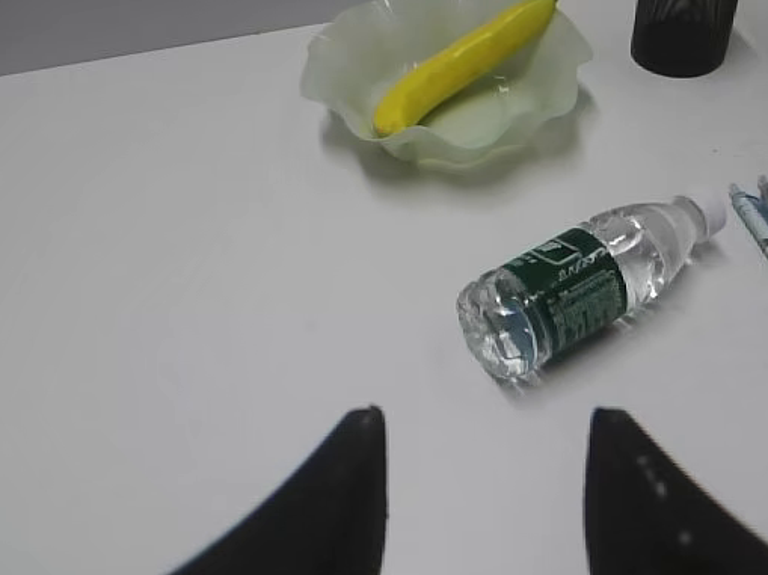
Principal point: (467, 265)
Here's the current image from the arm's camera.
Query: pos of the curved yellow banana relative to cam, x forward, y right, z up, in cm
Result: (56.2, 1.8, 16.6)
Query: Determine the vector, in cm, from the camera's origin to the bottle, with components along x forward, y right, z up.
Result: (36.8, 3.1, -2.3)
